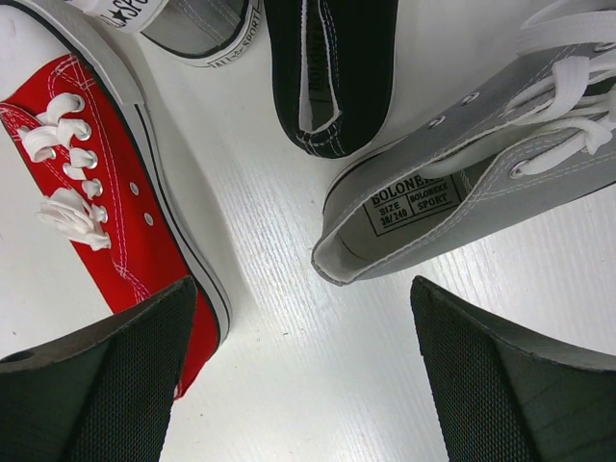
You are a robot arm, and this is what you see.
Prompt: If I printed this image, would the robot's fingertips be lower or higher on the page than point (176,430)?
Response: higher

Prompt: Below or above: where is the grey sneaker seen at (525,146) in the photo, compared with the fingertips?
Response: above

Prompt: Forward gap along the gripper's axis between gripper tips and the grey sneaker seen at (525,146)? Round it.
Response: about 3 centimeters

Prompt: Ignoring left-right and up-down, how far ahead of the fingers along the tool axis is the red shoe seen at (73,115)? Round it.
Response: about 10 centimeters

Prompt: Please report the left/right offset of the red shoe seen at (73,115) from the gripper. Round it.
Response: 13 centimeters left

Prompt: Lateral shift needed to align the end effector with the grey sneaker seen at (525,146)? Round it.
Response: 8 centimeters right

